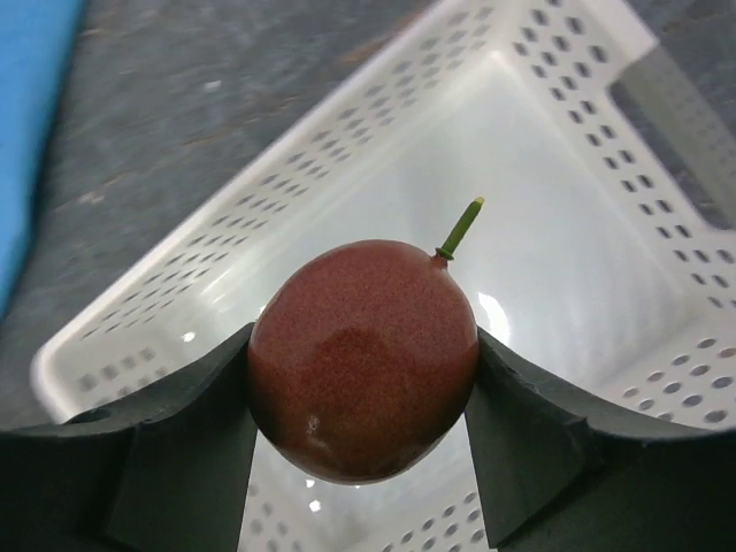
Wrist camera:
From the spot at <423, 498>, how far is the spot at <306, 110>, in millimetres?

242 millimetres

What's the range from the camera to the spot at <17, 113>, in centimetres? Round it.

27 centimetres

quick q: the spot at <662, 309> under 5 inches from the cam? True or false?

false

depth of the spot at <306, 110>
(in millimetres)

265 millimetres

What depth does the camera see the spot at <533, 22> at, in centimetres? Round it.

20 centimetres

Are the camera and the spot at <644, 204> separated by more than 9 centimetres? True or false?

true

